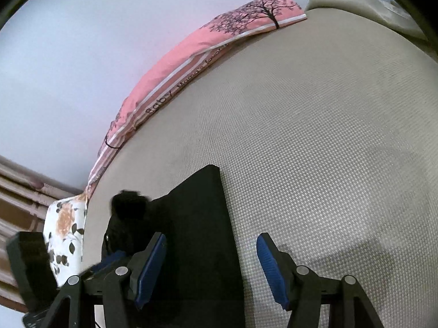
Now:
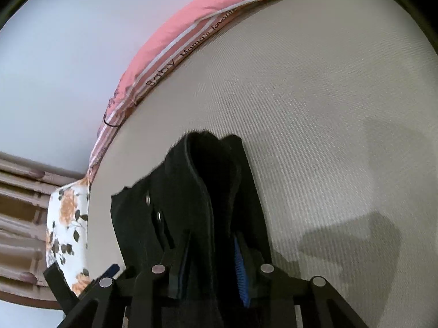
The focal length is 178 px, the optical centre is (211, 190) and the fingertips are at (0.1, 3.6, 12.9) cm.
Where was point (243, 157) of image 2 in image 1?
[219, 183]
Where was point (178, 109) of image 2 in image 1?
[171, 138]
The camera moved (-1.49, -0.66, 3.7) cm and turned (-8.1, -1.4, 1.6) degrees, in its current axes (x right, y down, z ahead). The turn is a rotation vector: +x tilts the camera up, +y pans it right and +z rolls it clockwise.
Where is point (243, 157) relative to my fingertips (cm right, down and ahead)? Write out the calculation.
Match in image 1: (219, 183)
Lens distortion: small
With the camera's turn undone = (219, 183) rotated by (8.1, 1.4, -1.6) degrees = (223, 157)
Shift in x = 223 − 243 = -20 px
Pixels from centre = 223 − 211 = 12 px
Depth = (focal length × move right − pixels from centre × move ahead) ÷ shift = (178 × (-1.49) − 12 × 3.7) ÷ (-20) = (-265.22 − 44.4) ÷ (-20) = -309.62 ÷ (-20) = 15.5 cm
Right of the camera = (x − centre x) × depth ÷ focal length = (243 − 211) × 15.5 ÷ 178 = 2.8 cm
Down from the camera = (y − centre y) × depth ÷ focal length = (157 − 190) × 15.5 ÷ 178 = -2.9 cm
From the fingertips = (right, down, depth) − fingertips = (2.8, -2.9, 15.5) − (0.1, 3.6, 12.9) = (2.7, -6.5, 2.6) cm
Between the fingers? no
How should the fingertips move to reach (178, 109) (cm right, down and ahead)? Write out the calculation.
Match in image 1: (171, 138)
Lens distortion: small
With the camera's turn undone = (171, 138) rotated by (8.1, 1.4, -1.6) degrees = (172, 111)
Shift in x = 172 − 178 = -6 px, too small to triangulate
Depth by eye ≈ 26.9 cm
Right of the camera ≈ -5.5 cm
Down from the camera ≈ -13.5 cm
From the fingertips = (right, down, depth) − fingertips = (-5.5, -13.5, 26.9) − (0.1, 3.6, 12.9) = (-5.6, -17.1, 14.0) cm
Between the fingers? no
